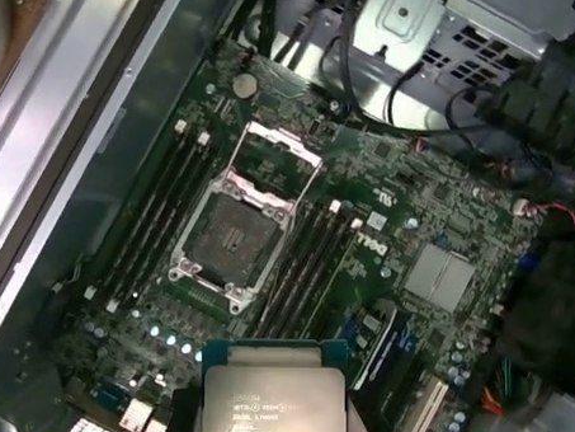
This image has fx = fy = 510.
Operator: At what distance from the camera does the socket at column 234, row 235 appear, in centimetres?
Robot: 40.1 cm.
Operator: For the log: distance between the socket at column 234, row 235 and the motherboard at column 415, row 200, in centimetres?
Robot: 14.9 cm.
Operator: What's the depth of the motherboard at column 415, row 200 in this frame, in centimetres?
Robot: 41.6 cm.
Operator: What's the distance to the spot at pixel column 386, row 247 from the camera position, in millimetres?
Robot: 413 mm.
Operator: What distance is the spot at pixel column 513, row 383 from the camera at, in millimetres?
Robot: 380 mm.
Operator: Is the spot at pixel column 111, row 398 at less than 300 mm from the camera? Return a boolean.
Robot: False
